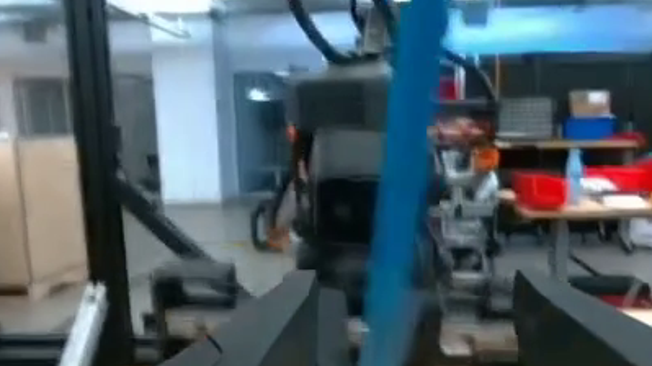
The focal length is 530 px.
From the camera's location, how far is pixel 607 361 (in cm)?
6.7

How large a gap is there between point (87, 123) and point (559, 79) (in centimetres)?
454.5

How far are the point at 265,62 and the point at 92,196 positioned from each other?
456.0 centimetres

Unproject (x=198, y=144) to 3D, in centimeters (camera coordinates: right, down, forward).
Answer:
(-119.2, -35.8, 509.7)

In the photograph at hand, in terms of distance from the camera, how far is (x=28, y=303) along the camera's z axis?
3.62 m

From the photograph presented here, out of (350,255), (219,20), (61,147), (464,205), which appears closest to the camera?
(350,255)

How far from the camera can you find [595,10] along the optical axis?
4549 millimetres

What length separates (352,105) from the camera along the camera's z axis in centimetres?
28.6

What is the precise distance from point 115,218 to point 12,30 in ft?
15.62

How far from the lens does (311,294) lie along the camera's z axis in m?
0.09

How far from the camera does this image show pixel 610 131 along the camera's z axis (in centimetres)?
393.7

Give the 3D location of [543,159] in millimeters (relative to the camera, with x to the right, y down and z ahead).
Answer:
(1559, -169, 3677)

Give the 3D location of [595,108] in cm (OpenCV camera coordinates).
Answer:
(225.3, -62.1, 425.6)

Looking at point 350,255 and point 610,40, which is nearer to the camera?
point 350,255

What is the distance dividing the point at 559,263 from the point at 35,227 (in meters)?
3.31

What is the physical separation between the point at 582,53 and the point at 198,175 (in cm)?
367.7

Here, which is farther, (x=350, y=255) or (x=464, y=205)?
(x=464, y=205)

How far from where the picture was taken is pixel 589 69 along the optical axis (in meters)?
4.44

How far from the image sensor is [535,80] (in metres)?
4.50

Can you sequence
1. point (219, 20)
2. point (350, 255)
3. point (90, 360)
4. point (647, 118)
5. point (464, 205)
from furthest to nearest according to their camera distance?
point (219, 20) > point (647, 118) > point (464, 205) > point (90, 360) > point (350, 255)

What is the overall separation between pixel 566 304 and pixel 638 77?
16.829 ft

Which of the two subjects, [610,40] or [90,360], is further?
[610,40]

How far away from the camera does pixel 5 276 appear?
363.4 cm
